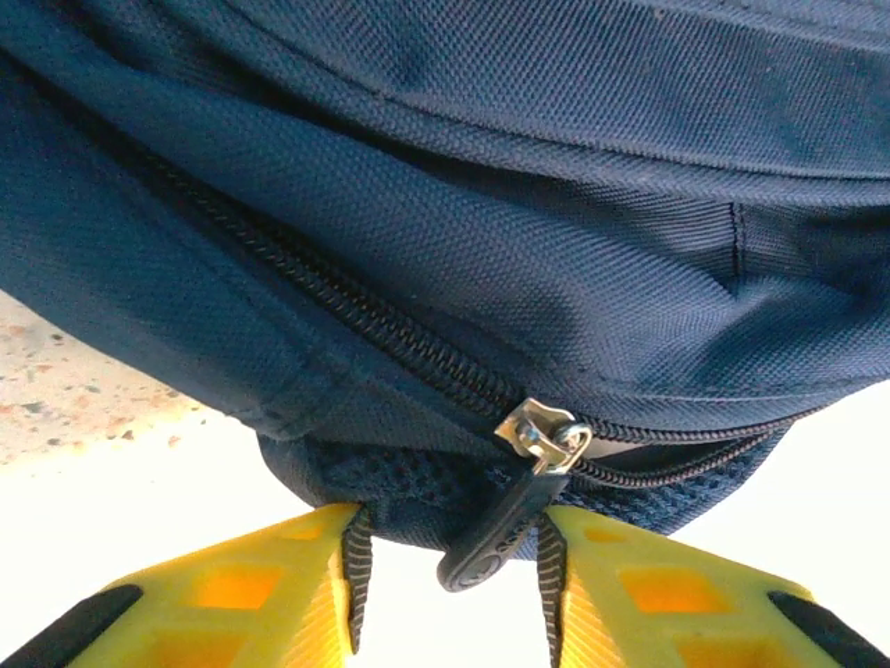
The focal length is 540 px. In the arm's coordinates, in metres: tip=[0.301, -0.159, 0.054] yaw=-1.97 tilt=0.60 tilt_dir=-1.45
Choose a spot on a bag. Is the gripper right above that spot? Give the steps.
Bag: pixel (371, 223)
Going straight down, the gripper lands at: (439, 520)
Offset right in the picture ≈ -0.014 m
Offset up in the picture ≈ 0.052 m
Picture right, in the arm's axes = (cos(yaw), sin(yaw)) = (cos(-1.97), sin(-1.97)) = (-0.389, -0.921)
Picture up, in the arm's axes = (-sin(yaw), cos(yaw)) = (0.921, -0.389)
Move = offset right × picture right + offset up × picture up = -0.014 × (-0.389, -0.921) + 0.052 × (0.921, -0.389) = (0.053, -0.007) m
New position = tip + move = (0.301, -0.159) + (0.053, -0.007) = (0.354, -0.166) m
Length of the move = √(0.053² + (-0.007)²) = 0.053 m
Lined up (within 0.02 m)? 0.053 ≥ 0.02, so no
